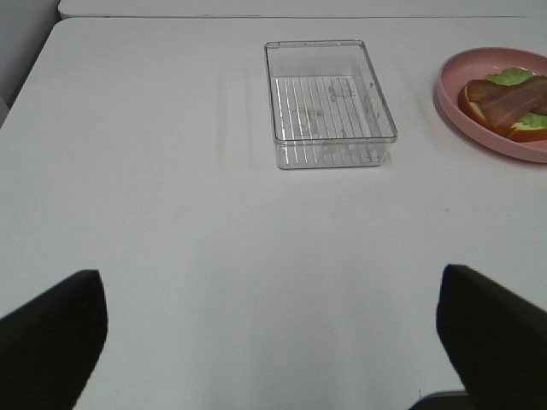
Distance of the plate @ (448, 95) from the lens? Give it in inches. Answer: 22.2 inches
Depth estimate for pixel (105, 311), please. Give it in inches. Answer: 4.8 inches
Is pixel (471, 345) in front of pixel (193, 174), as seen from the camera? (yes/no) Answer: yes
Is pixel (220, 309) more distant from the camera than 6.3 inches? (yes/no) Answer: yes
